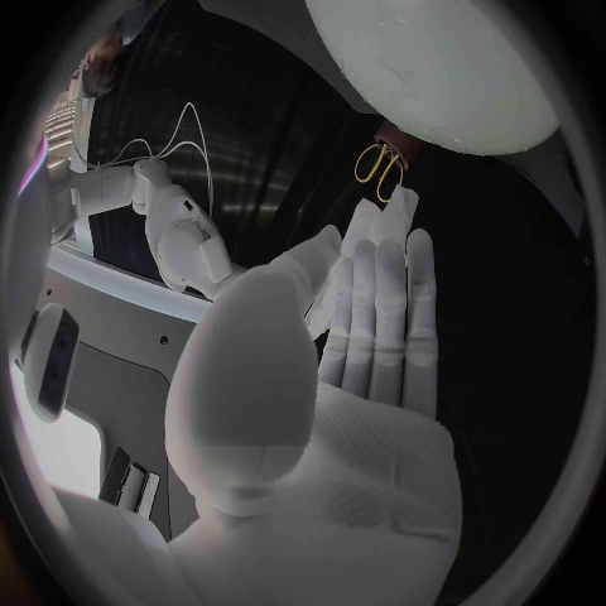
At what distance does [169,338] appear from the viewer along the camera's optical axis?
1080 mm

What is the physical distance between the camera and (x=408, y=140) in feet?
0.698

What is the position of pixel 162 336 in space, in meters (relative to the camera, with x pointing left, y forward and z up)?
(1.091, 1.048, -0.196)

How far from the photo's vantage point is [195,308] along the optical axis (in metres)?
1.332

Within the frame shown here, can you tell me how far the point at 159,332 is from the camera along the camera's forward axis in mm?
1047

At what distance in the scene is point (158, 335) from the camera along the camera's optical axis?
1.033 m

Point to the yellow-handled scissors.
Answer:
[375,169]

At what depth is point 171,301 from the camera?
122.1 cm

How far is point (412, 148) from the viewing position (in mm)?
219

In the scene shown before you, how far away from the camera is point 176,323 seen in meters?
1.165
